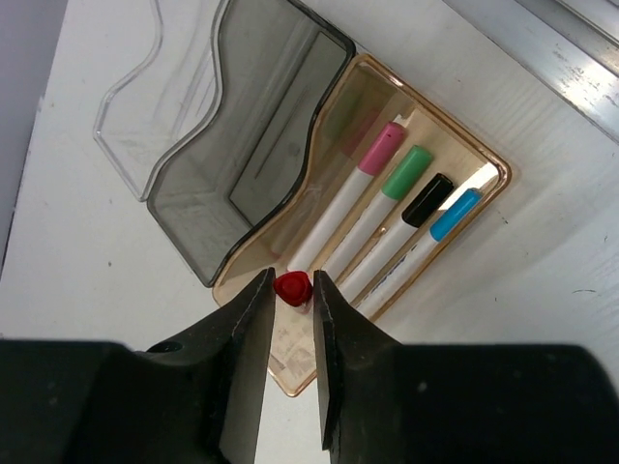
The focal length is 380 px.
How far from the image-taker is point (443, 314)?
21.8 centimetres

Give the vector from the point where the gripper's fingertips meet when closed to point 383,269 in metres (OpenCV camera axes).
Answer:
(0.050, 0.002, 0.076)

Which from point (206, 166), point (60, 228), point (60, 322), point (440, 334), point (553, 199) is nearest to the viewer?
point (553, 199)

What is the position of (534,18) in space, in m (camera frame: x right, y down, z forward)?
(0.111, -0.108, 0.185)

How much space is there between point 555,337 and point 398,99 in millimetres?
148

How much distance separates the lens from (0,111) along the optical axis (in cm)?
48.6

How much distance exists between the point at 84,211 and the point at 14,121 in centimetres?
19.1

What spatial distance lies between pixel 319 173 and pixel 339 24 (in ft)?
0.313

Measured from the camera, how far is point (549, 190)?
17.8 cm

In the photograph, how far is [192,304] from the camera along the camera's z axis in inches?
13.86

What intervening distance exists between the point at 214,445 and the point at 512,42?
8.56 inches

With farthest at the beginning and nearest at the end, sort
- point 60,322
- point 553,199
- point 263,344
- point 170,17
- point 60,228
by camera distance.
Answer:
point 60,322 > point 60,228 > point 170,17 > point 553,199 > point 263,344

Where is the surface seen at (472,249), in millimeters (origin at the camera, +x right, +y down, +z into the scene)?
(87, 7, 203)

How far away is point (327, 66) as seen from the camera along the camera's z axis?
0.773 feet

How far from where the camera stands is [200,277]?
0.235 metres

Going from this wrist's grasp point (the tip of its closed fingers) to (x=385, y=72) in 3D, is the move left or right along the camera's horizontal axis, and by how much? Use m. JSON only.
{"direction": "right", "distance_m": 0.036}

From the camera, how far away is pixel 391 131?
20.9cm

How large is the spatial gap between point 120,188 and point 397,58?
31.1 centimetres

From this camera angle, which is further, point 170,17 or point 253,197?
point 170,17

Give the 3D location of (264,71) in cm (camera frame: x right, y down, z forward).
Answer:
(-2.9, -10.8, 24.3)

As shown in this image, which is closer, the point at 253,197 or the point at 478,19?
the point at 478,19

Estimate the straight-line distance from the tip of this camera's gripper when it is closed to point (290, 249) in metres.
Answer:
0.111

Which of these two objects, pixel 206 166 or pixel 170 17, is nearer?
pixel 206 166

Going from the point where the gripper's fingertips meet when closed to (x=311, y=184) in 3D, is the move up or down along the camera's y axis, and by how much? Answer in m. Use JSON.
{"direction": "up", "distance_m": 0.046}

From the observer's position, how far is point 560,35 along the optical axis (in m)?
0.181

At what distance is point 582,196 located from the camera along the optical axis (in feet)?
0.562

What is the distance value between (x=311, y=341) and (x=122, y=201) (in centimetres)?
27.1
